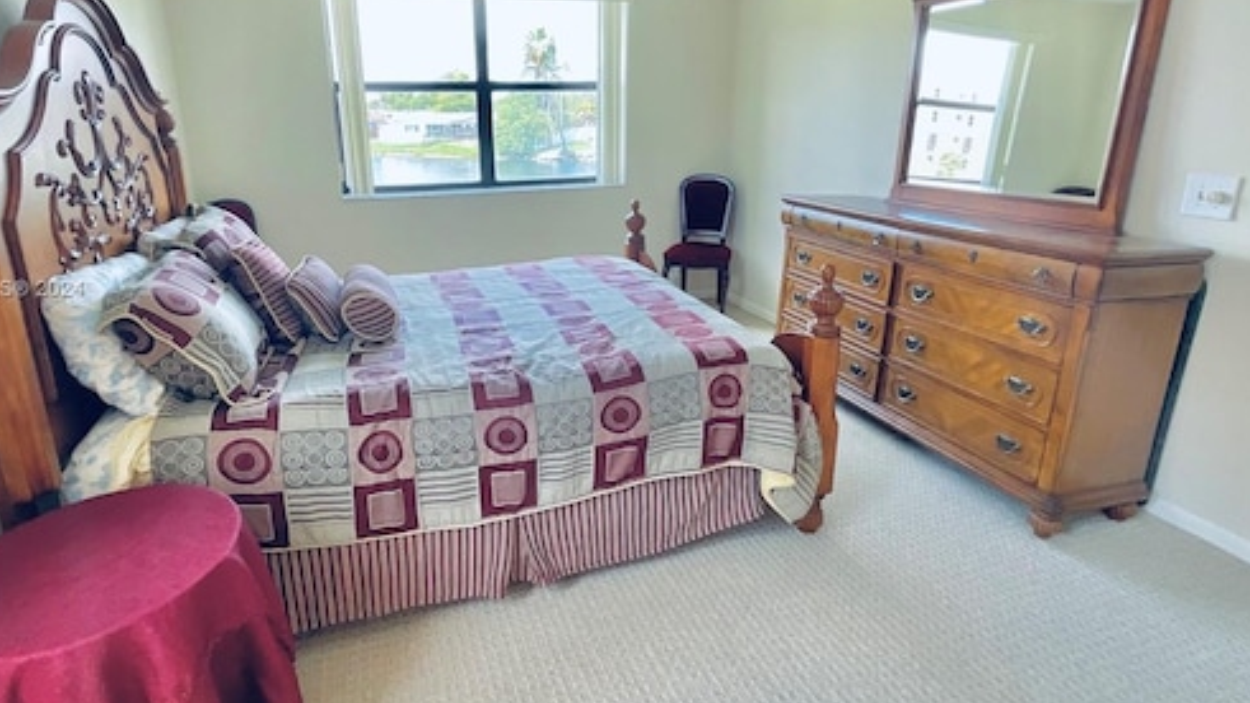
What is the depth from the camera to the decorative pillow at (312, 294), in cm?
210.2
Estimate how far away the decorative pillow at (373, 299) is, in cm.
204.1
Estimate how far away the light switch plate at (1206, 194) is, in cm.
204.6
